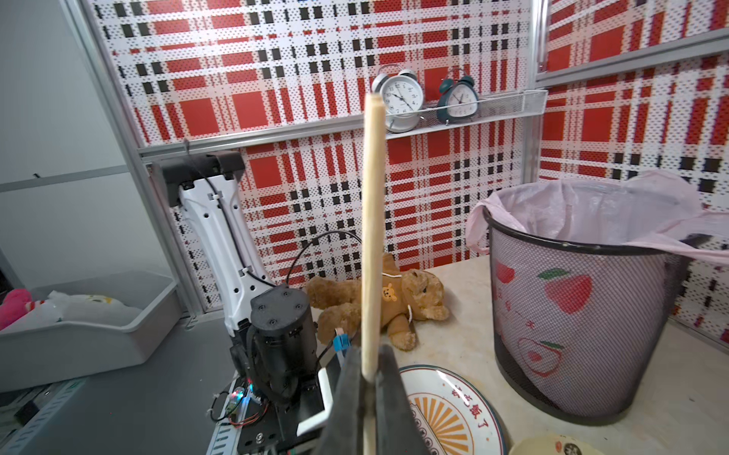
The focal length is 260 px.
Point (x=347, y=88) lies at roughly sixty-four centimetres from the camera.
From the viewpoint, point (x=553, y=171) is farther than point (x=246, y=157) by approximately ten centimetres.
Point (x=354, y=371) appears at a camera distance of eight centimetres.
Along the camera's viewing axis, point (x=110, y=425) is forty-five centimetres out.
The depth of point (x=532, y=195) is forty-five centimetres.
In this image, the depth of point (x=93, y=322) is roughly fifty-two centimetres.
